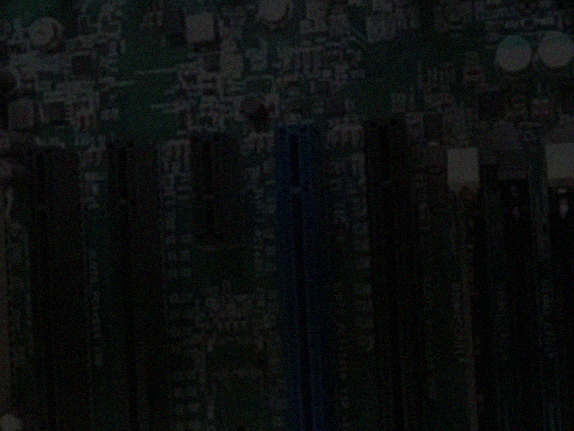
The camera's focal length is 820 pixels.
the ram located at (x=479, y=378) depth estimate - 177mm
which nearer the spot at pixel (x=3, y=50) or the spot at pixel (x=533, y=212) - The spot at pixel (x=533, y=212)
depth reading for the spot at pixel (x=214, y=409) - 197mm
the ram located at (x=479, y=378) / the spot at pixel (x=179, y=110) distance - 95mm
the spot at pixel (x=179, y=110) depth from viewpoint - 205mm
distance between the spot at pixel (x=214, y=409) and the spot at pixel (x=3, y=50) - 103mm
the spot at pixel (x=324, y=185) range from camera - 192mm
